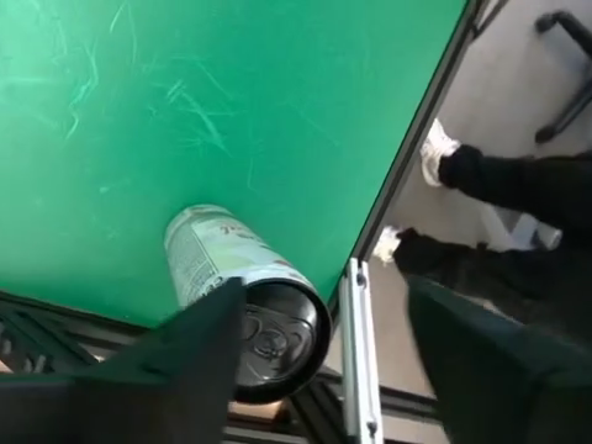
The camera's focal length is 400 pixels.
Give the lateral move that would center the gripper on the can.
About 43 millimetres to the left.
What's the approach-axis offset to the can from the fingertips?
68 millimetres.
